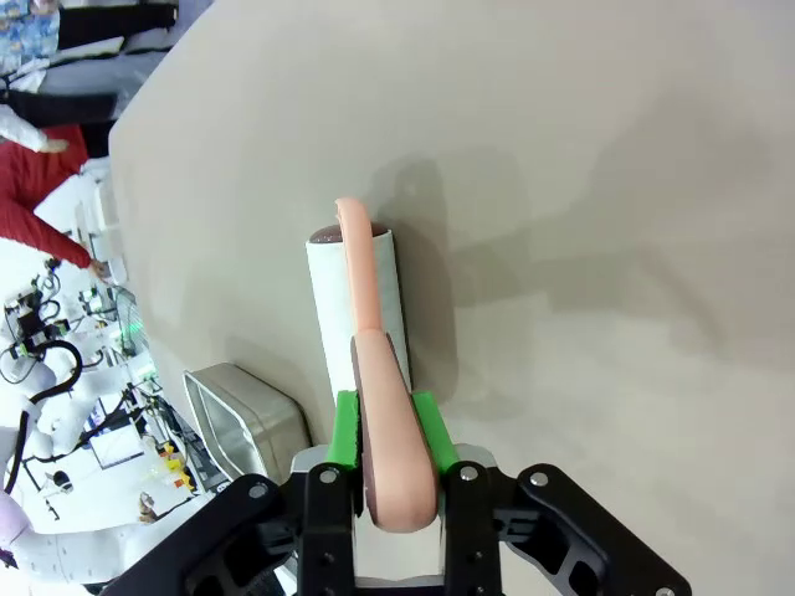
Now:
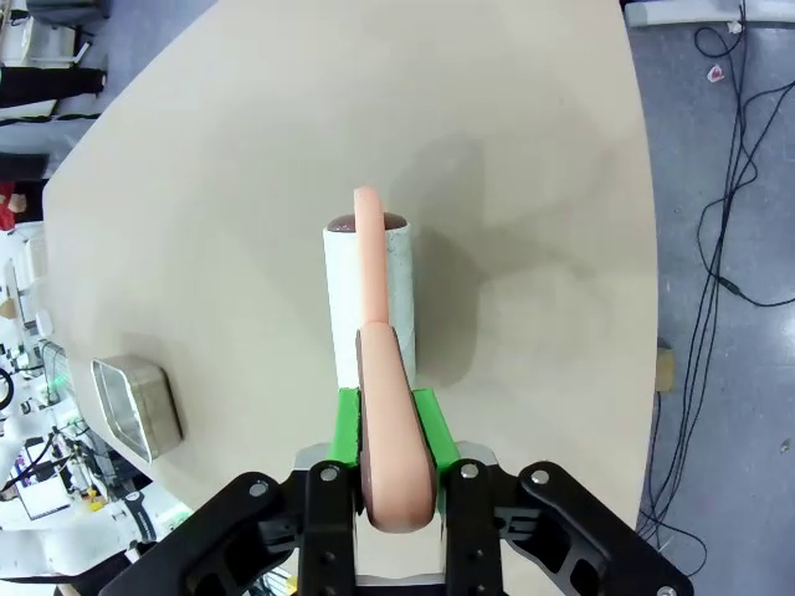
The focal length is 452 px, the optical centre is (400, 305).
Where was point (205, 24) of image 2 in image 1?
out of view
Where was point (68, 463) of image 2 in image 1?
[144, 413]
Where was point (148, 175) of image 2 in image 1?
[274, 119]
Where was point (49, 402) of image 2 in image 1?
[123, 351]
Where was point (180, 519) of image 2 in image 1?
hidden
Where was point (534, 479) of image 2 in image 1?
on the gripper
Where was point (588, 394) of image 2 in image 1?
out of view
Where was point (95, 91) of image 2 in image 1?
[165, 25]
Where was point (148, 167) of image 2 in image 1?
[273, 105]
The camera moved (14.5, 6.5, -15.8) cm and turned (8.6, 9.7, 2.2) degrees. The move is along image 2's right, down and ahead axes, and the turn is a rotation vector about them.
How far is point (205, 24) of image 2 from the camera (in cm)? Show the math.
Same point in image 1: out of view, so can't triangulate
Estimated depth ≈ 34.4 cm
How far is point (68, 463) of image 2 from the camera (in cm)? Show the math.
Same point in image 1: (144, 413)
Lens distortion: too large to triangulate
Estimated depth ≈ 207.1 cm
